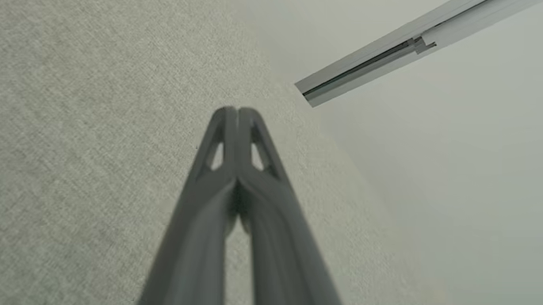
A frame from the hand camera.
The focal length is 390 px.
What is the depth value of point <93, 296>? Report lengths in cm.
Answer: 15.7 centimeters
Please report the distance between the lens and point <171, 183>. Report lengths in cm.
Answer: 21.0 centimeters
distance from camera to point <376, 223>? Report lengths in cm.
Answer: 46.1 centimeters
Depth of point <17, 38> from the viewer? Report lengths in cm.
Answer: 16.3 centimeters
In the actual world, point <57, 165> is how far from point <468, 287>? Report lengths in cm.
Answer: 112.8 centimeters
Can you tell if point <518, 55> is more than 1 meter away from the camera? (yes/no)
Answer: no
